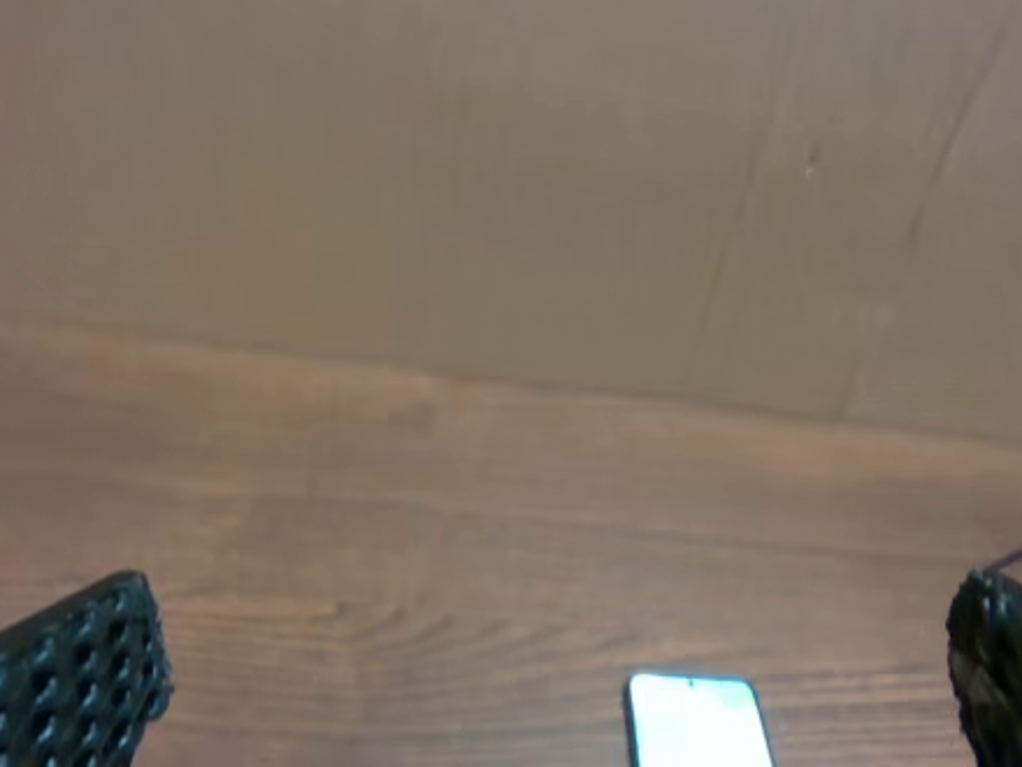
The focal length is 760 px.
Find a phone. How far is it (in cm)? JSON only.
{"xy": [693, 717], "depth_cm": 41.5}
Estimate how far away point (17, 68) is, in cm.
54.8
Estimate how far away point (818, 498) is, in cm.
59.6
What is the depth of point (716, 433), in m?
0.652
